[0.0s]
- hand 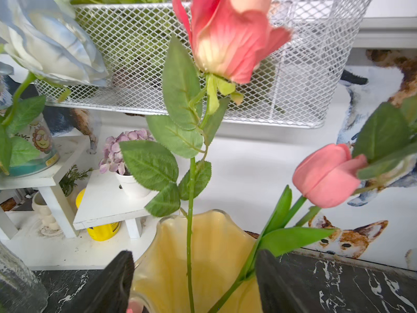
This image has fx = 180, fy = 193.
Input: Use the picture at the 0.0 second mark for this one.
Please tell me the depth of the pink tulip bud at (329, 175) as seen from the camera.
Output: approximately 5.1 inches
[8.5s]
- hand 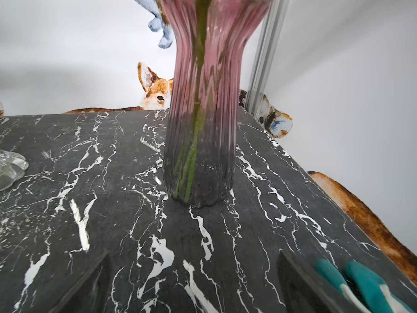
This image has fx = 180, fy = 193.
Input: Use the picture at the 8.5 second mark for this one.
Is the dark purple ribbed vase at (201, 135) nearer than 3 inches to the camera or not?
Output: no
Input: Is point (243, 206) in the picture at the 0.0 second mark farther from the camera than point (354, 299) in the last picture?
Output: yes
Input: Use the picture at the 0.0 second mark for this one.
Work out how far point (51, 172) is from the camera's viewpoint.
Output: approximately 10.5 inches
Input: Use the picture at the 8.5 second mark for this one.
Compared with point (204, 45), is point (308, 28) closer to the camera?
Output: no
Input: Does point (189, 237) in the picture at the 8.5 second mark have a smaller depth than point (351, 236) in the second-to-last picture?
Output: yes
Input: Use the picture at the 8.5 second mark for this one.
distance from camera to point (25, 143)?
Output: approximately 12.0 inches
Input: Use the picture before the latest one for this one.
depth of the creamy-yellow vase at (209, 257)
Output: approximately 9.4 inches
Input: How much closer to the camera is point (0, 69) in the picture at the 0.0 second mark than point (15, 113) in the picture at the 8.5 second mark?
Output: 8.5 inches
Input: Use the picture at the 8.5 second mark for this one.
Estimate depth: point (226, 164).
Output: approximately 8.3 inches
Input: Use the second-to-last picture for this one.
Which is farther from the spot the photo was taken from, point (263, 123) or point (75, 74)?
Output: point (263, 123)
